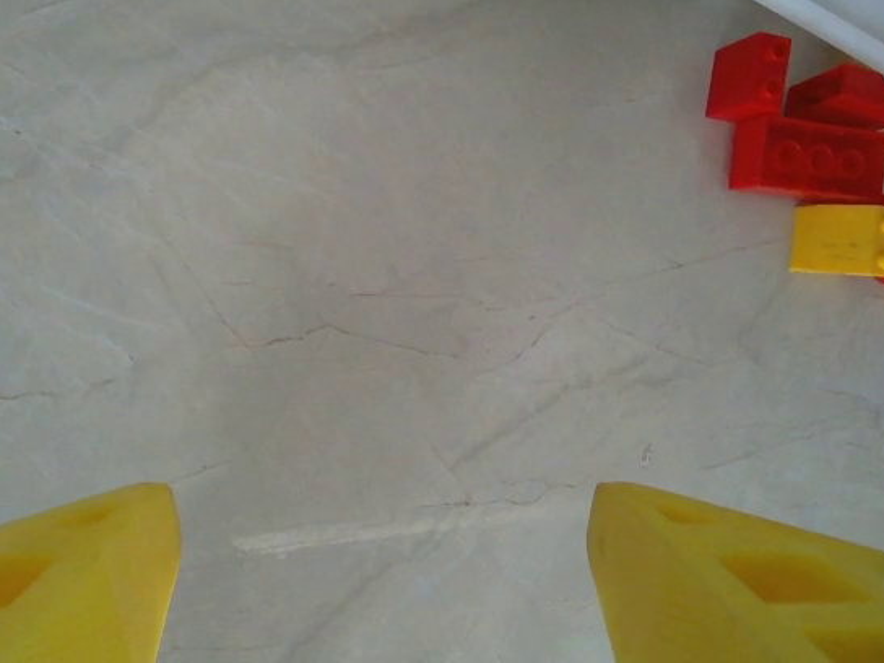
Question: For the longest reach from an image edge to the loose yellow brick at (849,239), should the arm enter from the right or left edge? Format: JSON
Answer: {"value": "left"}

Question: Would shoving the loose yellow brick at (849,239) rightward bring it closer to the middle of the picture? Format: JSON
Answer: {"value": "no"}

